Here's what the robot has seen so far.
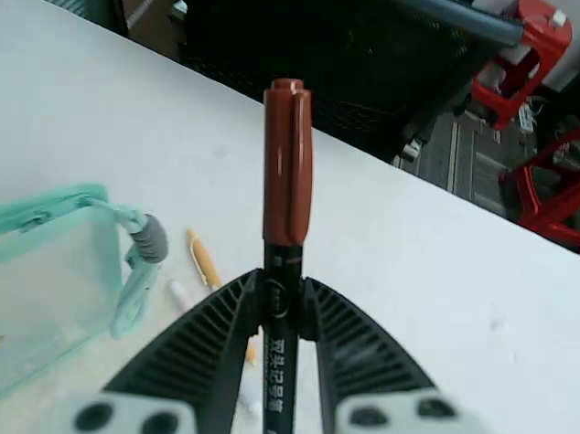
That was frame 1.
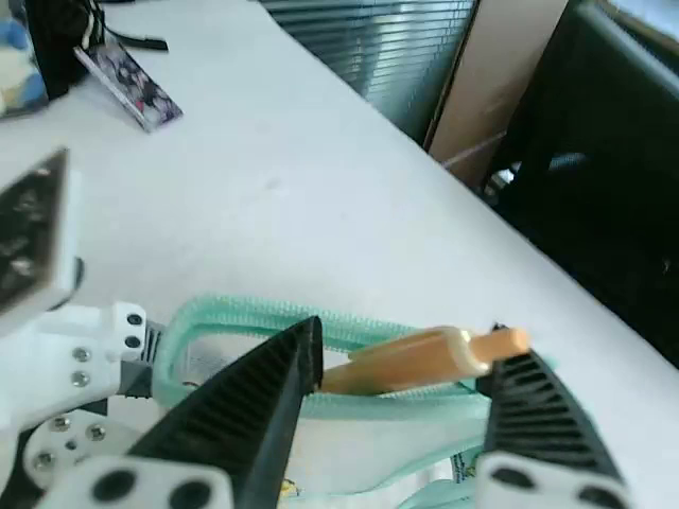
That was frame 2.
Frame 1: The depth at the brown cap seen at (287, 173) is 118 mm.
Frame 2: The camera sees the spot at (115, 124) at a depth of 463 mm.
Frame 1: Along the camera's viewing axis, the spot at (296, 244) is 125 mm out.
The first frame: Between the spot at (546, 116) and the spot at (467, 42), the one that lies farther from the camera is the spot at (546, 116).
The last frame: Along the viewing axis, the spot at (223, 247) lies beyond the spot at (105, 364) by 238 mm.
